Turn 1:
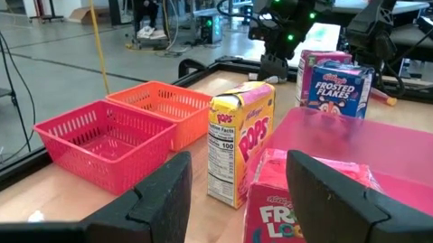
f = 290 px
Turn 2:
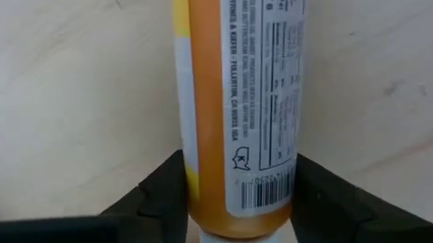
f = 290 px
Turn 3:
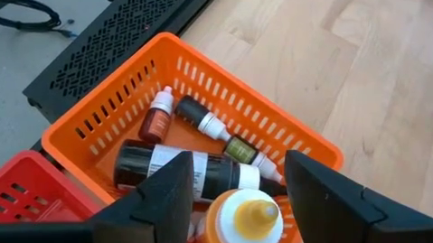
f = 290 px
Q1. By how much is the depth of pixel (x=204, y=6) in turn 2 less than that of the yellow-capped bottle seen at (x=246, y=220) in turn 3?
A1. 0.2 ft

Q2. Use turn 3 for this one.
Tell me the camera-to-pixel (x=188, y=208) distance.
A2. Approximately 0.3 ft

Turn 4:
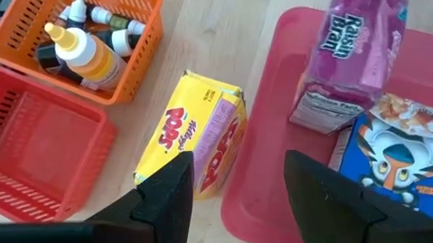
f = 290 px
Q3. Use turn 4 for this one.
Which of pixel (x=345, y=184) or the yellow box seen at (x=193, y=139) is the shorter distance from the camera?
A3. Pixel (x=345, y=184)

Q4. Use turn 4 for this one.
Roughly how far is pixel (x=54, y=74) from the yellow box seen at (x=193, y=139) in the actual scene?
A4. Approximately 0.7 ft

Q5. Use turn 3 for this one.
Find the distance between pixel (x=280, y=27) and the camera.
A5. Approximately 1.0 ft

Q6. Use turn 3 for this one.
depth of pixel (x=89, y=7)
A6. Approximately 4.2 ft

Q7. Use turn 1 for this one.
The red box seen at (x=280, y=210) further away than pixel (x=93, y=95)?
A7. No

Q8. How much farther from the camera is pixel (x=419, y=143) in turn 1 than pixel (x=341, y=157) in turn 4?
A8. 0.4 ft

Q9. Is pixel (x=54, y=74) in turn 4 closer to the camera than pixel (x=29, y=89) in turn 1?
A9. Yes

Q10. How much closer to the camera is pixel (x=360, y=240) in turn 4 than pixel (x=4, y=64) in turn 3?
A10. 3.5 ft

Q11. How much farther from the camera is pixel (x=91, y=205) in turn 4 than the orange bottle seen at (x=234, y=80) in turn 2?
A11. 0.7 ft

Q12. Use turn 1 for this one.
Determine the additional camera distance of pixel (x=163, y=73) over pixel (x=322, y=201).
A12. Approximately 10.6 ft

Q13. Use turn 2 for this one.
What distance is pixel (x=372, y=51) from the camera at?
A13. Approximately 0.3 ft

